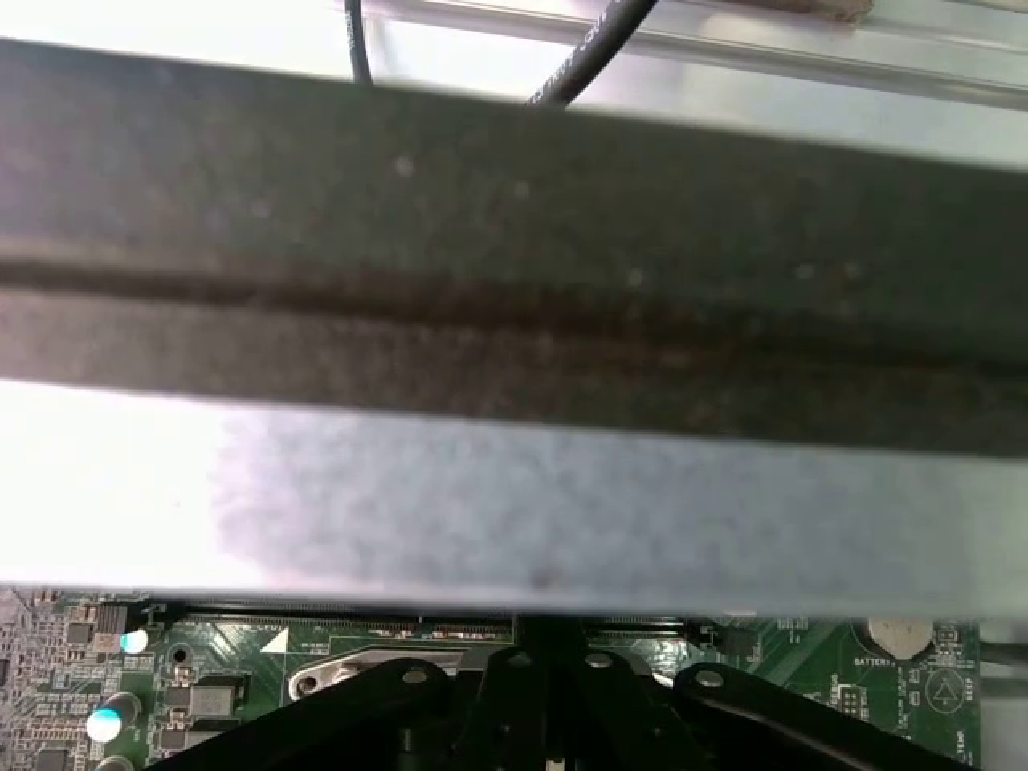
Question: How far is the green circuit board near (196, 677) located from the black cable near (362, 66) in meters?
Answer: In the real scene, the green circuit board near (196, 677) and the black cable near (362, 66) are separated by 0.186 metres, point to point.

